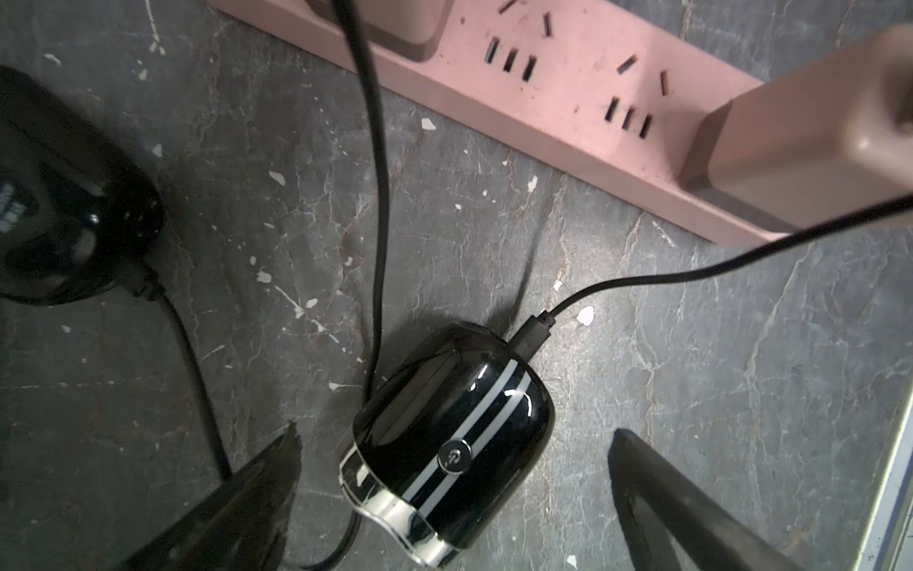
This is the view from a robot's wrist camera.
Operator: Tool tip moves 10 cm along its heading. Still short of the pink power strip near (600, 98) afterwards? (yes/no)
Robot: No
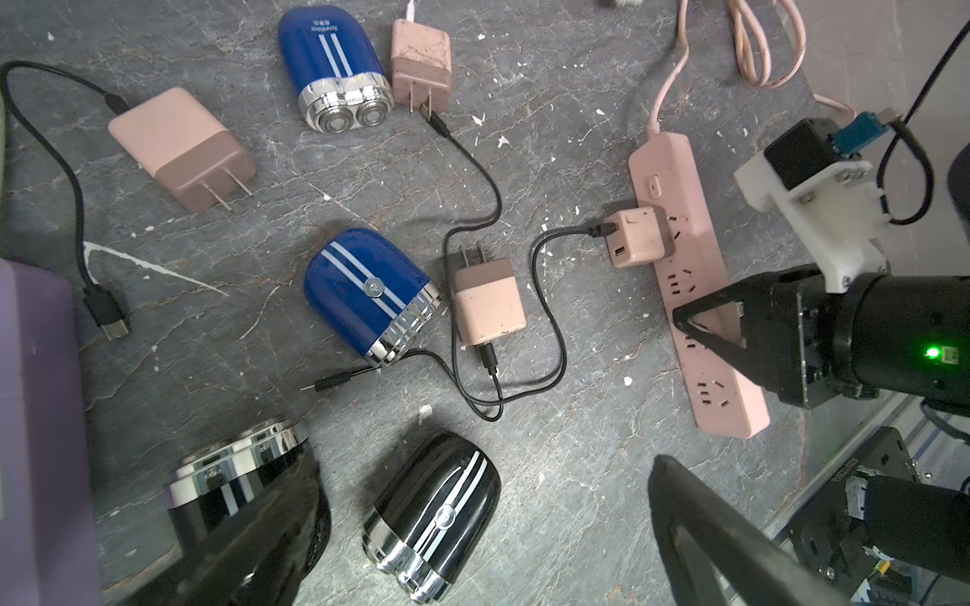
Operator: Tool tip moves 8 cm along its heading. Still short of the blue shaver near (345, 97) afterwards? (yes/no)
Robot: Yes
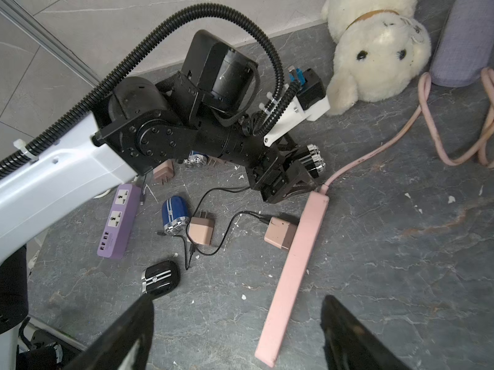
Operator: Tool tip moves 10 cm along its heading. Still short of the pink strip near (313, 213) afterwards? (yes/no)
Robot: Yes
